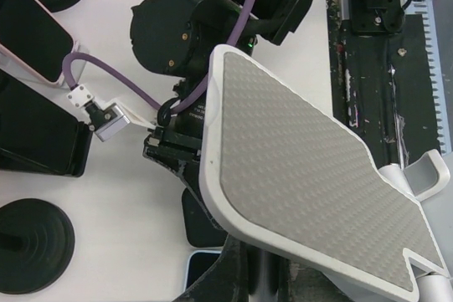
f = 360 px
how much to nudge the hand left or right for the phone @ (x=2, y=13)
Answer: left: 27.9 cm
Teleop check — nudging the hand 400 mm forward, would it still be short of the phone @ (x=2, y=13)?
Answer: no
